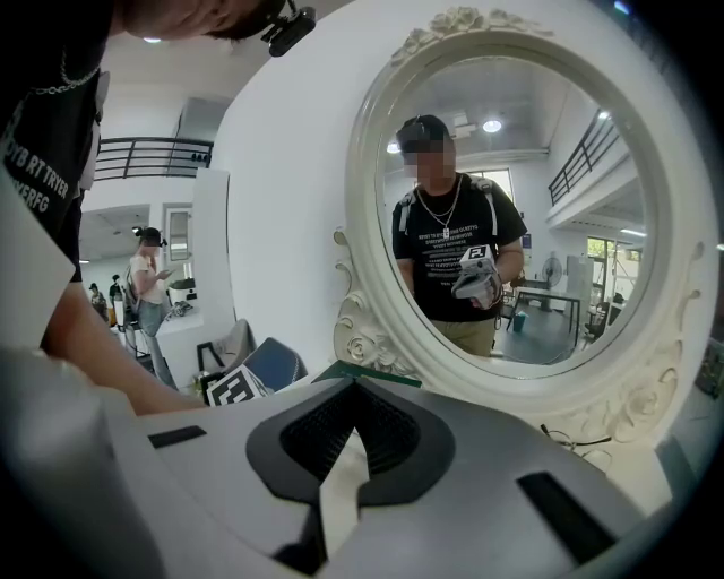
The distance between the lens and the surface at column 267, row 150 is 52.9 cm.
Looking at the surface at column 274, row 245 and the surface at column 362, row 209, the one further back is the surface at column 274, row 245.
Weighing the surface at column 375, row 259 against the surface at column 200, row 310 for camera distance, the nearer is the surface at column 375, row 259.
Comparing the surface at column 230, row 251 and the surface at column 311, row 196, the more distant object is the surface at column 230, row 251.
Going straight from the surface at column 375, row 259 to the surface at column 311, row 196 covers 27.4 cm.
